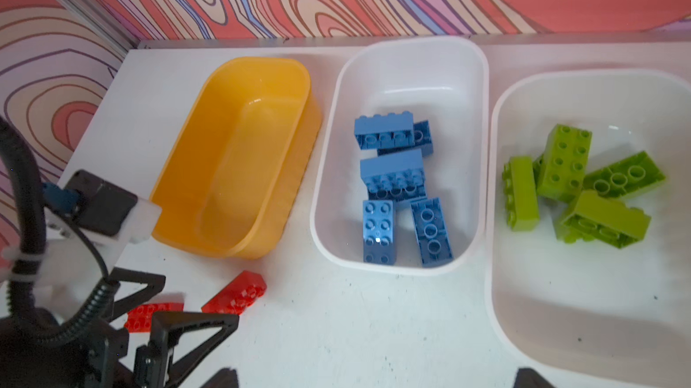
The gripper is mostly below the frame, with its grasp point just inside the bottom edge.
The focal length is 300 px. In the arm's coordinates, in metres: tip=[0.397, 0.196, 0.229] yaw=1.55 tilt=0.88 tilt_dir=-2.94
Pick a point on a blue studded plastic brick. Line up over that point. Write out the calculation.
Blue studded plastic brick: at (378, 211)
Where the gripper would land: (425, 357)
Gap right in the image ~ -0.035 m
Gap up in the image ~ 0.129 m
Image right, in the arm's axes = (cos(yaw), sin(yaw)) = (cos(1.55), sin(1.55)) = (0.021, 1.000)
Image up, in the arm's axes = (-sin(yaw), cos(yaw)) = (-1.000, 0.021)
Move = gap right * image right + gap up * image up = -0.035 * (0.021, 1.000) + 0.129 * (-1.000, 0.021) = (-0.130, -0.032) m
Target = tip + move = (0.397, 0.196) + (-0.130, -0.032) = (0.267, 0.164) m
Length of the move = sqrt((-0.130)**2 + (-0.032)**2) = 0.134 m
Lined up before moving (within 0.02 m)? 0.134 >= 0.02, so no
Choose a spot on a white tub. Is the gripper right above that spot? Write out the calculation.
White tub: at (428, 75)
Where the gripper would land: (425, 357)
Gap right in the image ~ 0.028 m
Gap up in the image ~ 0.298 m
Image right, in the arm's axes = (cos(yaw), sin(yaw)) = (cos(1.55), sin(1.55)) = (0.021, 1.000)
Image up, in the arm's axes = (-sin(yaw), cos(yaw)) = (-1.000, 0.021)
Move = gap right * image right + gap up * image up = 0.028 * (0.021, 1.000) + 0.298 * (-1.000, 0.021) = (-0.297, 0.034) m
Target = tip + move = (0.397, 0.196) + (-0.297, 0.034) = (0.100, 0.230) m
Length of the move = sqrt((-0.297)**2 + 0.034**2) = 0.299 m
Lined up (within 0.02 m)? 0.299 >= 0.02, so no
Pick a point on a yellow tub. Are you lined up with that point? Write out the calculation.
Yellow tub: at (225, 190)
Where the gripper would land: (425, 357)
Gap right in the image ~ -0.260 m
Gap up in the image ~ 0.199 m
Image right, in the arm's axes = (cos(yaw), sin(yaw)) = (cos(1.55), sin(1.55)) = (0.021, 1.000)
Image up, in the arm's axes = (-sin(yaw), cos(yaw)) = (-1.000, 0.021)
Move = gap right * image right + gap up * image up = -0.260 * (0.021, 1.000) + 0.199 * (-1.000, 0.021) = (-0.204, -0.256) m
Target = tip + move = (0.397, 0.196) + (-0.204, -0.256) = (0.193, -0.060) m
Length of the move = sqrt((-0.204)**2 + (-0.256)**2) = 0.327 m
Lined up (within 0.02 m)? 0.327 >= 0.02, so no
